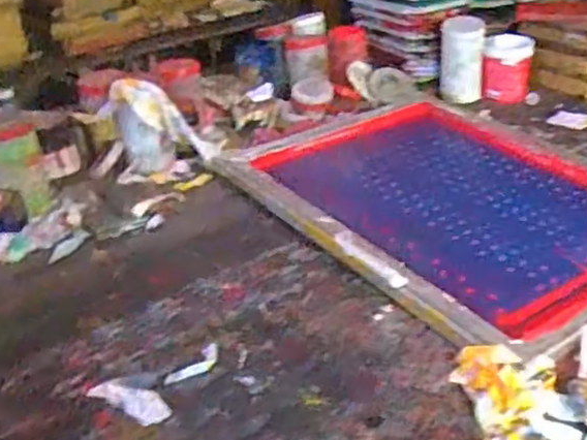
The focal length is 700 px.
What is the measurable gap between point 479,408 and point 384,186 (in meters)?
0.550

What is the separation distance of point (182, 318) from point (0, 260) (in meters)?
0.369

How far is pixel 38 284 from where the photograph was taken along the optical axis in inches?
43.92

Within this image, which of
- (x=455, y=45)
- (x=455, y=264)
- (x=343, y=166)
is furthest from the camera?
(x=455, y=45)

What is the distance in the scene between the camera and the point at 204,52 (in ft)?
7.551

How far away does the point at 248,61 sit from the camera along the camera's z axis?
174.2 centimetres

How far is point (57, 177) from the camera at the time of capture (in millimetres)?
1347

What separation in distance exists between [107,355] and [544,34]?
4.325 feet

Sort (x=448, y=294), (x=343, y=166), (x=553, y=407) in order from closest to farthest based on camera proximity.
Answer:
(x=553, y=407) < (x=448, y=294) < (x=343, y=166)

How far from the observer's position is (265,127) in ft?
5.054

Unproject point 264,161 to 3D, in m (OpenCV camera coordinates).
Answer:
(-0.057, -0.115, 1.379)

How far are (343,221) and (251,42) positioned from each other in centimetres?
76.5

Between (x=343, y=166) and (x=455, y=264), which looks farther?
(x=343, y=166)

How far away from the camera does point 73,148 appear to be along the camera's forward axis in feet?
4.632

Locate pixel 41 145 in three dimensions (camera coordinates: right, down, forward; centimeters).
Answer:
(-46.6, -13.9, 133.8)

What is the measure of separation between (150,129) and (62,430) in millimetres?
692

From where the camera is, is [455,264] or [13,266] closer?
[455,264]

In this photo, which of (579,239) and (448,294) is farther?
(579,239)

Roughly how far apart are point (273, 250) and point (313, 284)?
0.119 m

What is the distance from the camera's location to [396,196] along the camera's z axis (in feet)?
4.002

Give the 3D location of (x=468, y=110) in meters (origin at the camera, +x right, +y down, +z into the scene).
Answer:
(0.422, -0.266, 1.656)

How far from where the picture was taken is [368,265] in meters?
1.024

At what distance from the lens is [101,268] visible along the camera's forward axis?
3.756ft
